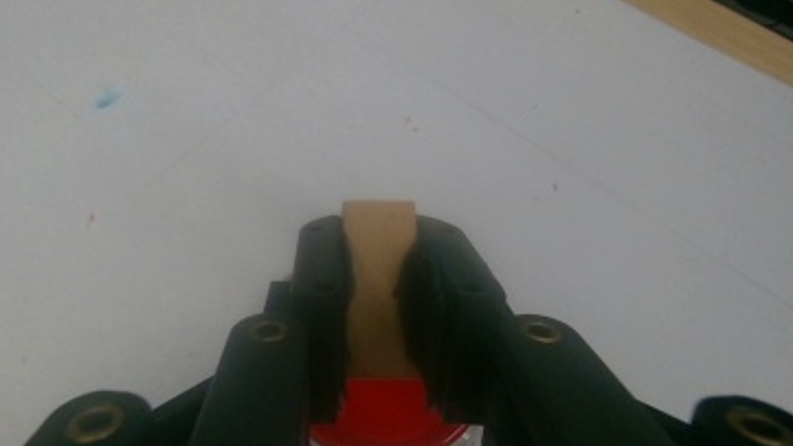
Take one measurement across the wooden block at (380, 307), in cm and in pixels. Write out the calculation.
True span ≈ 3.7 cm
Endpoints: (380, 203), (380, 376)
Apparent span = 376 − 203 = 173 px
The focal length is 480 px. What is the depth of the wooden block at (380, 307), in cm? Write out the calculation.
Distance = focal length × true span / apparent span = 480 × 3.7 / 173 = 10.3 cm
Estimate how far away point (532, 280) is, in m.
0.196
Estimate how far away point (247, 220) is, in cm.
19.0
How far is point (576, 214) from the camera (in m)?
0.215
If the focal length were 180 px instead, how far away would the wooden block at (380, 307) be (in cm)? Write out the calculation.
Distance = focal length × true span / apparent span = 180 × 3.7 / 173 = 3.8 cm
